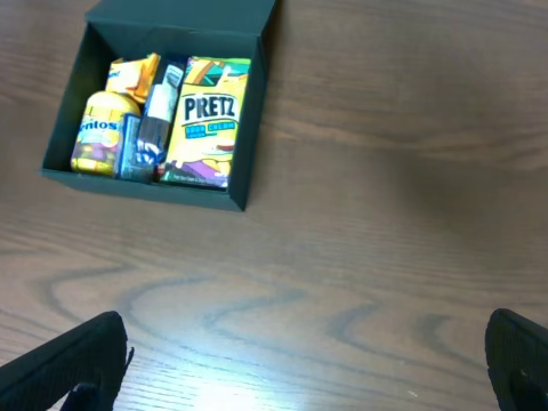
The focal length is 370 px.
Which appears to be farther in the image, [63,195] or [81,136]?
[63,195]

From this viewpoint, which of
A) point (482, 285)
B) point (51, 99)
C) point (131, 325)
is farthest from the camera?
point (51, 99)

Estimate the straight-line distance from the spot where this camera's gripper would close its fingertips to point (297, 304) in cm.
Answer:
32.2

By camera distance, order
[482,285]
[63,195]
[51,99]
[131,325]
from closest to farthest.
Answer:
[482,285], [131,325], [63,195], [51,99]

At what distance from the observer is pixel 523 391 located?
0.243 ft

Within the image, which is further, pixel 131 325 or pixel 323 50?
pixel 323 50

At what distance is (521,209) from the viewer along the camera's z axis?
16.07 inches

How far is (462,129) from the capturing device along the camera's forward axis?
0.44 m

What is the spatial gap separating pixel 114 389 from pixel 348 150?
38.8cm

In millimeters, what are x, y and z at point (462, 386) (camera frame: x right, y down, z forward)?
(198, 190, 373)

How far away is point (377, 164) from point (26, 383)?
0.41m

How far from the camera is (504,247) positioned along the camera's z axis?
0.40 m

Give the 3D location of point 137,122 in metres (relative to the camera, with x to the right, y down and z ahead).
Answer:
(-0.150, -0.092, 0.420)

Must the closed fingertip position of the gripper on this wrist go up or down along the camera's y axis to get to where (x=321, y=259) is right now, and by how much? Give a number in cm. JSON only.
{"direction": "down", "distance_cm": 2.7}

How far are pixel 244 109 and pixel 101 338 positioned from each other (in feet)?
1.07

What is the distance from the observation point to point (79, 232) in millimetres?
450

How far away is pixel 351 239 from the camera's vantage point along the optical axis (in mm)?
419

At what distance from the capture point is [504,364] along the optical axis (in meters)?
0.08

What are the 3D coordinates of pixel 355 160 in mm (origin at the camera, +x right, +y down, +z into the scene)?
(99, -54, 440)

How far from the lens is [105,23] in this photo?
0.42 m

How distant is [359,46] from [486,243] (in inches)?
11.55

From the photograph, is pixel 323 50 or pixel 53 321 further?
pixel 323 50

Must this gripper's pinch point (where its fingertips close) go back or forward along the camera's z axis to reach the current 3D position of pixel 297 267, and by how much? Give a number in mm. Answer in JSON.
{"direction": "forward", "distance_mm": 322}

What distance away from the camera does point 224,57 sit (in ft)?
1.46

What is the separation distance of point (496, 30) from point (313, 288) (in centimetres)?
41.2

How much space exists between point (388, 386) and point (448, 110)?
1.081ft

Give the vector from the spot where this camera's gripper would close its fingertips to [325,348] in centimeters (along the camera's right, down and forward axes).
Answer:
(5.0, 11.9, 30.0)
